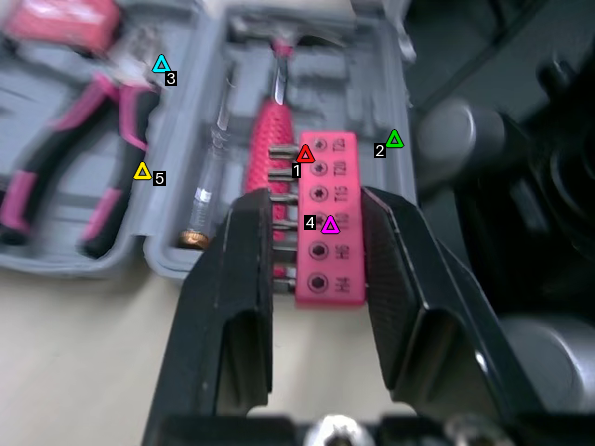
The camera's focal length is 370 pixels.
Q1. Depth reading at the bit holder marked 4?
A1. about 0.087 m

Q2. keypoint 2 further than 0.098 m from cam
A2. yep

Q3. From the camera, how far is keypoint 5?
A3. about 0.181 m

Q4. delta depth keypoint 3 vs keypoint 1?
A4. about 0.121 m

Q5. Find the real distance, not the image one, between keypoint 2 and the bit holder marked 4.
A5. about 0.131 m

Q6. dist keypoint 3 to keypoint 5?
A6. about 0.080 m

